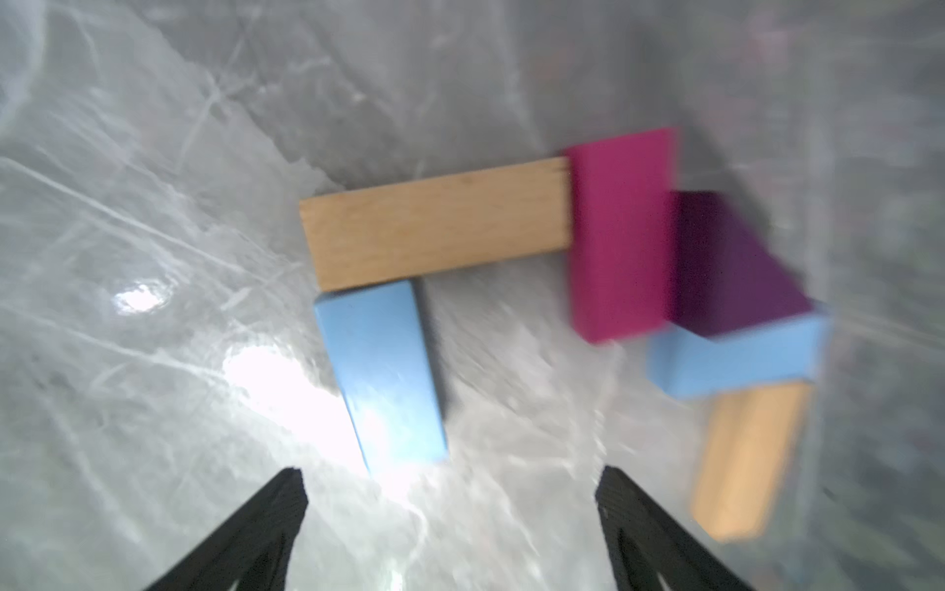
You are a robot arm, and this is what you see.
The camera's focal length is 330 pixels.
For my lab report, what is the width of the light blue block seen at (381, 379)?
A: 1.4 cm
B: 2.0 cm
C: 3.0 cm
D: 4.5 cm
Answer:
C: 3.0 cm
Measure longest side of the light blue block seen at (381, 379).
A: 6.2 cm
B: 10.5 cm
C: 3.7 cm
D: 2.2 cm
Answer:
A: 6.2 cm
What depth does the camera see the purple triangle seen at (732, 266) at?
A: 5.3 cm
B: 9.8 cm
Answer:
B: 9.8 cm
